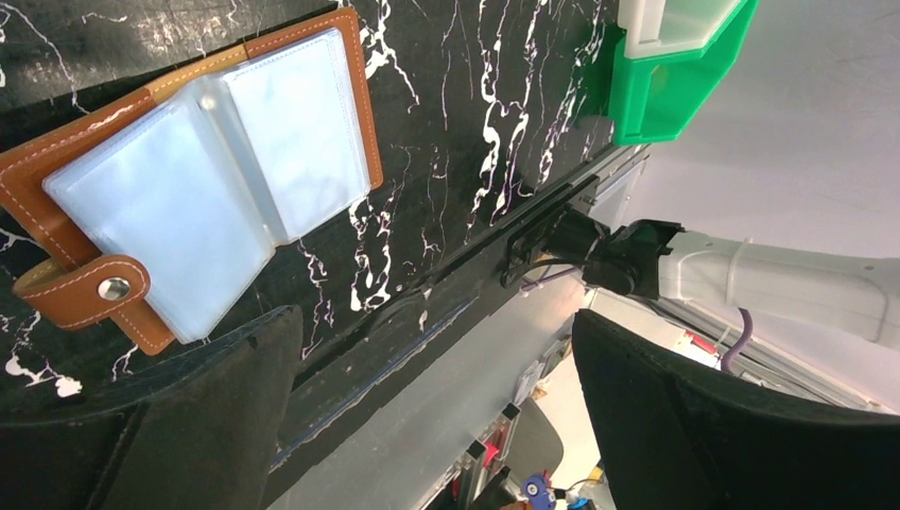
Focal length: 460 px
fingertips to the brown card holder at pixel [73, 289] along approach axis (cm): 0.8
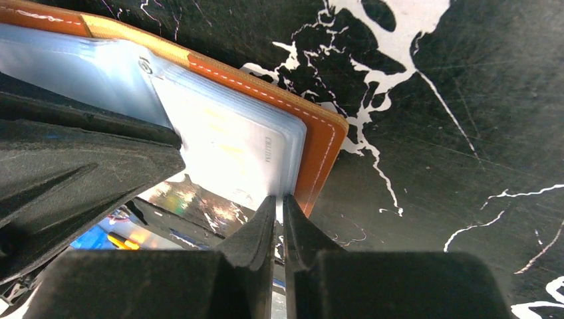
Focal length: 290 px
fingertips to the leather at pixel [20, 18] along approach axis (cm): 2.7
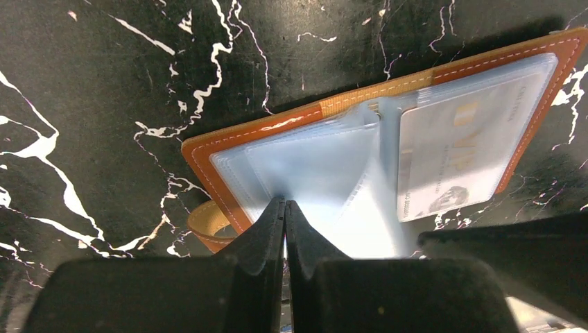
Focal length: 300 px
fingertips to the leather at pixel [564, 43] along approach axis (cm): 2.4
